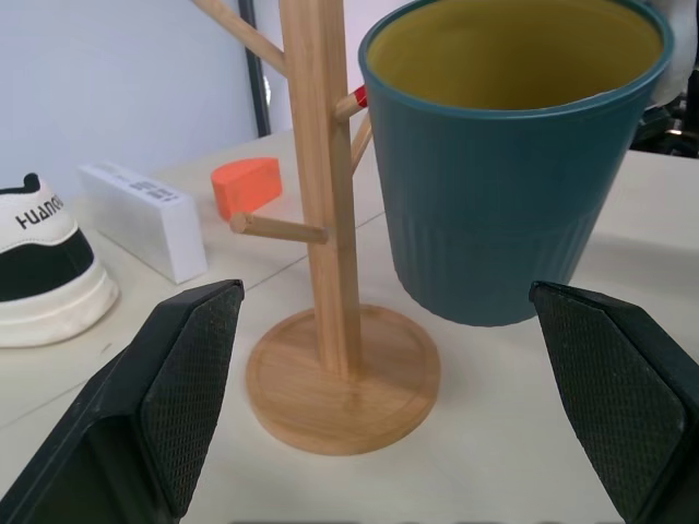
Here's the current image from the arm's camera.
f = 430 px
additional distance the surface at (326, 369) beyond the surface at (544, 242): 13.2 centimeters.
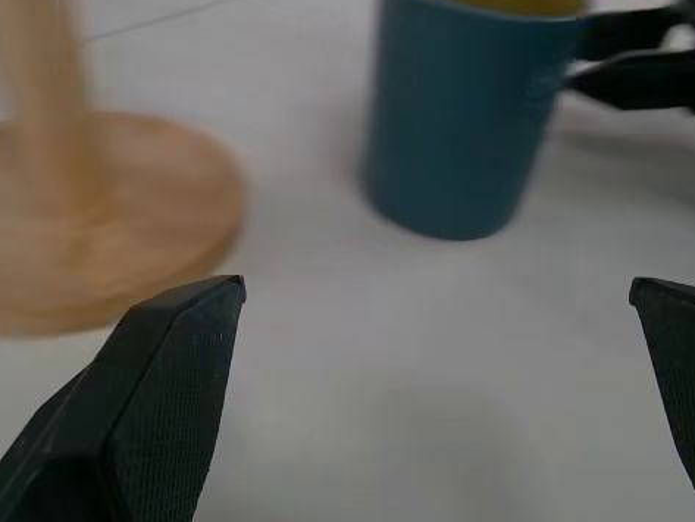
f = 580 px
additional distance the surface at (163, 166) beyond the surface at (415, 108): 3.8 centimeters.
